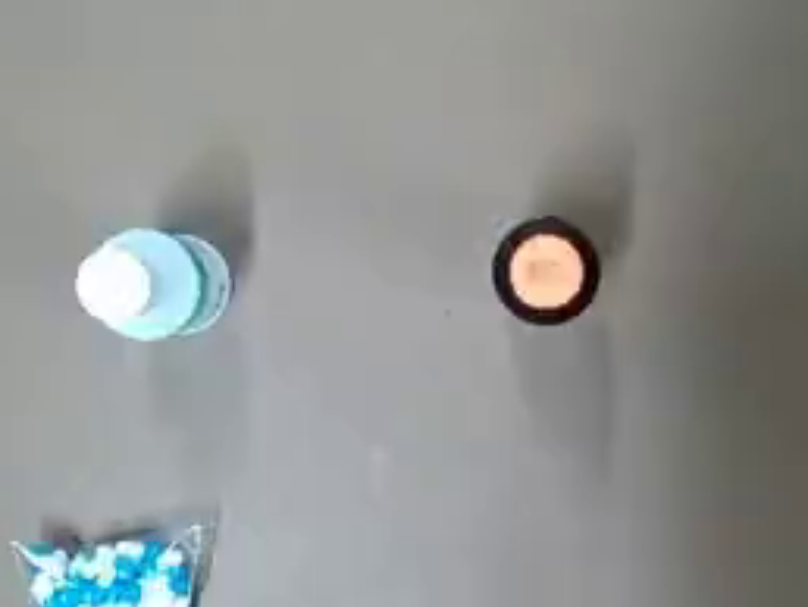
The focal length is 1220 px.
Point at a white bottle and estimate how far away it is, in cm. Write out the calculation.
Location: (148, 283)
Endpoints: (153, 233), (153, 339)
Size in the image = 339 - 233 = 106 px
Real size ~ 4.3 cm
Depth = focal length * real size / size in the image = 1220 * 4.3 / 106 = 49.5 cm
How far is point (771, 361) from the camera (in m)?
0.575
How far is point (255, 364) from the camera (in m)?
0.573
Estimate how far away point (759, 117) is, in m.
0.561
